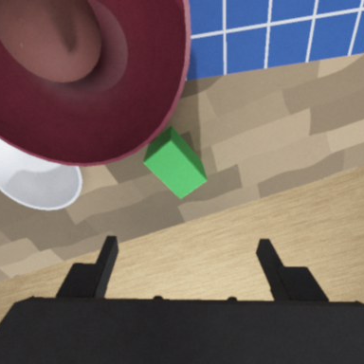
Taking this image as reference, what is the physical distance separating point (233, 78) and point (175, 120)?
0.070m

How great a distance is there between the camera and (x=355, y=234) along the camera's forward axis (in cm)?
146.1

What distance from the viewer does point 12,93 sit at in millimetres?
170

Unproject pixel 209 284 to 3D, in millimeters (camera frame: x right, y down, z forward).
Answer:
(230, 872, 1702)

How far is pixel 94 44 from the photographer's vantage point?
0.141 meters

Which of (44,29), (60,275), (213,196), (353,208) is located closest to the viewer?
(44,29)

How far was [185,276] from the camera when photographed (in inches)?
64.59

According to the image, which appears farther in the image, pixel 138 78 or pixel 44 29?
pixel 138 78

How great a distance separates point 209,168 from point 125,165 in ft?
0.338

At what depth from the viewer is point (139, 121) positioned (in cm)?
18.4

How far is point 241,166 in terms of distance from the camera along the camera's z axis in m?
0.248

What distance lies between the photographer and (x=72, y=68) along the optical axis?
139 mm

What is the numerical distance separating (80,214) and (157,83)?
0.677ft

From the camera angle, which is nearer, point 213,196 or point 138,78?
point 138,78

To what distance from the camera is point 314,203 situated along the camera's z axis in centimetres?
130.5

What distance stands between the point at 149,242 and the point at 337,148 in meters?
1.350

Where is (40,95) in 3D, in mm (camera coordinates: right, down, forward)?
(-134, -82, 184)
